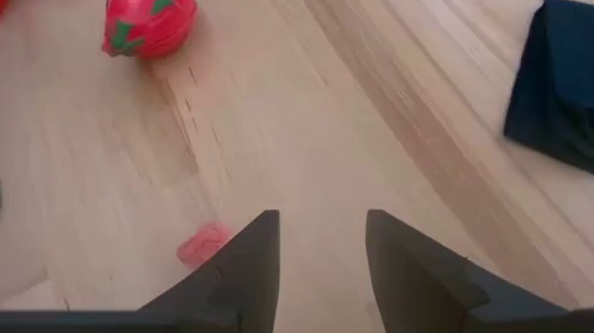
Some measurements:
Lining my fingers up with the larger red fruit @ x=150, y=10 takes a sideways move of nine centimetres left.
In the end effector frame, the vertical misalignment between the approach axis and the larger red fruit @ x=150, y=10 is five centimetres up.
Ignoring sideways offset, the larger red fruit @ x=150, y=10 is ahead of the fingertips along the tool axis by fifteen centimetres.
